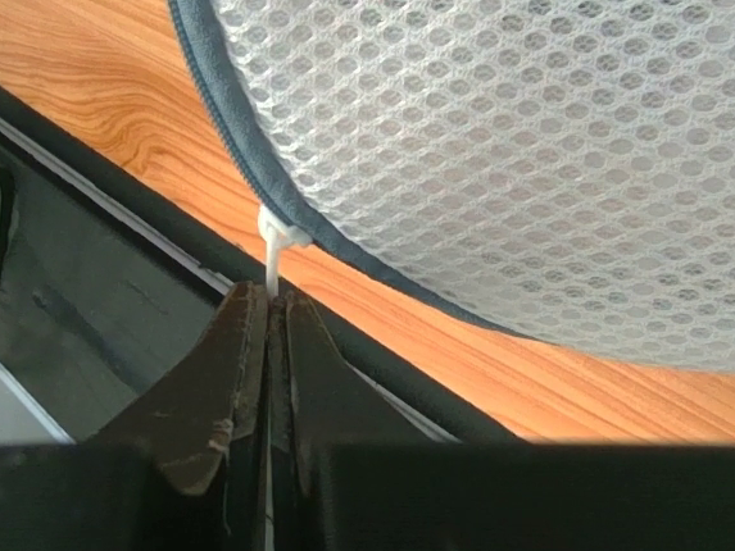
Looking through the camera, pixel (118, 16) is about 33.1 centimetres away.
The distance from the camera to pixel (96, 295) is 37.3 centimetres.
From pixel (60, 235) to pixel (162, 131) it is 9.4 centimetres.
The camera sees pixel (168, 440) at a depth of 8.0 centimetres.
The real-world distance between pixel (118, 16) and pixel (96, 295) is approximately 12.7 centimetres.
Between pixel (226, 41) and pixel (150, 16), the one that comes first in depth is pixel (226, 41).
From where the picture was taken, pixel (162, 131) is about 32.8 centimetres away.
